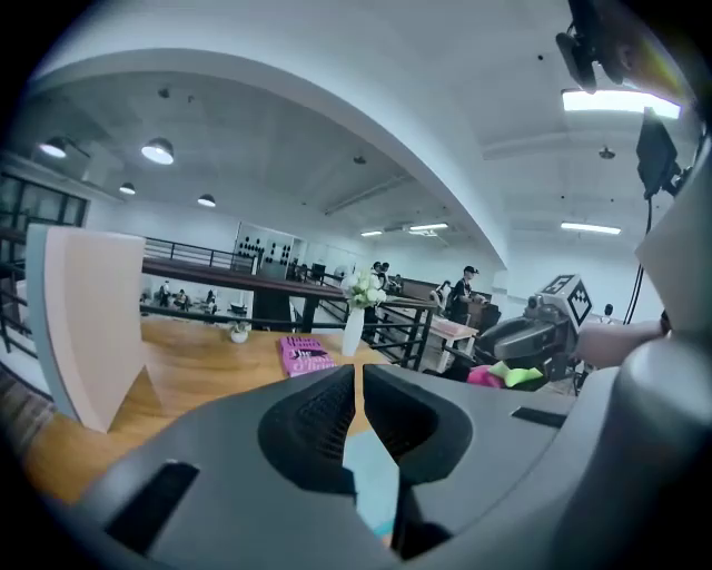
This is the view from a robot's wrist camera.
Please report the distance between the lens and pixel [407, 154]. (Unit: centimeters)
110.2 centimeters.
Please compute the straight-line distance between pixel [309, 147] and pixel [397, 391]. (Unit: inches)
151.3 inches.
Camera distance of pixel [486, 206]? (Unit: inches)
83.0 inches.
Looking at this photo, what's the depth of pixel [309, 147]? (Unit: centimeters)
266.5 centimeters.
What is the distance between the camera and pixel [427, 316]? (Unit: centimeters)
162.0 centimeters.
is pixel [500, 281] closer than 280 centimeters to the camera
No.
